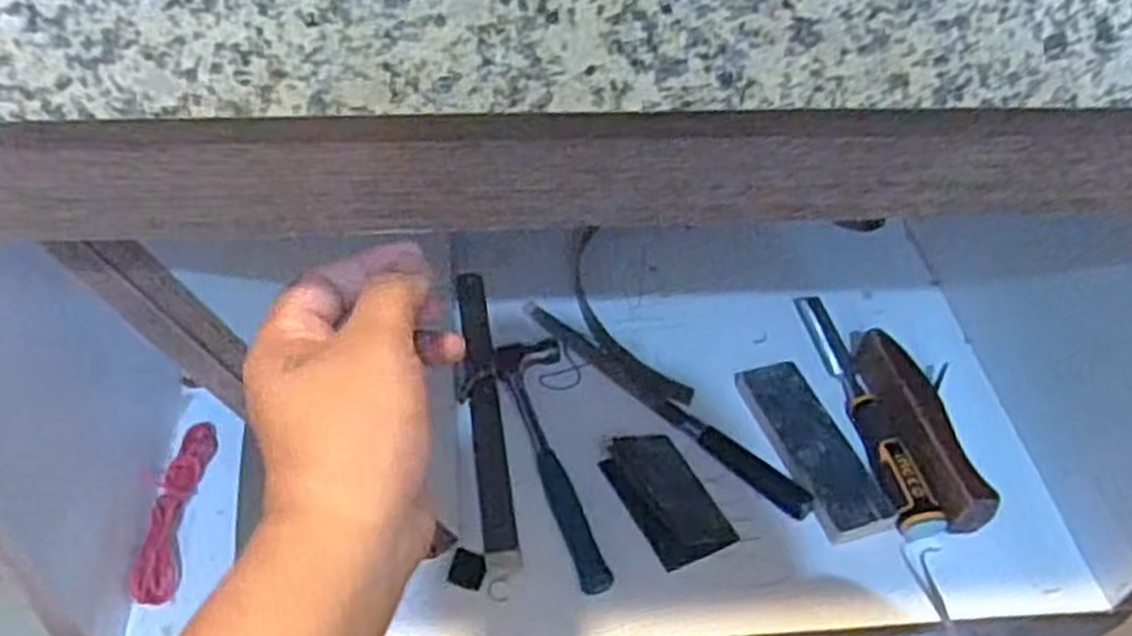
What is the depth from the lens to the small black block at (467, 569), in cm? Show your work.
Edges: (474, 551), (461, 588)
Actual size parallel to the image plane: about 3.0 cm
Size in pixels = sqrt((474 - 461)^2 + (588 - 551)^2) = 39 px
Focal length: about 930 px
Depth = focal length * actual size / size in pixels = 930 * 3.0 / 39 = 71.5 cm
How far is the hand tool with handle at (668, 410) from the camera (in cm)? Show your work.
Edges: (527, 304), (808, 514)
Actual size parallel to the image plane: about 32.3 cm
Size in pixels = sqrt((808 - 527)^2 + (514 - 304)^2) = 351 px
Depth = focal length * actual size / size in pixels = 930 * 32.3 / 351 = 85.6 cm
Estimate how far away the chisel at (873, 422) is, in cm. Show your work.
Edges: (808, 297), (929, 535)
Actual size parallel to the image plane: about 24.7 cm
Size in pixels = sqrt((929 - 808)^2 + (535 - 297)^2) = 267 px
Depth = focal length * actual size / size in pixels = 930 * 24.7 / 267 = 86.0 cm
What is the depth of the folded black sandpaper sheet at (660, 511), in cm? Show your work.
Edges: (625, 435), (705, 558)
Actual size parallel to the image plane: about 12.4 cm
Size in pixels = sqrt((705 - 625)^2 + (558 - 435)^2) = 147 px
Depth = focal length * actual size / size in pixels = 930 * 12.4 / 147 = 78.4 cm
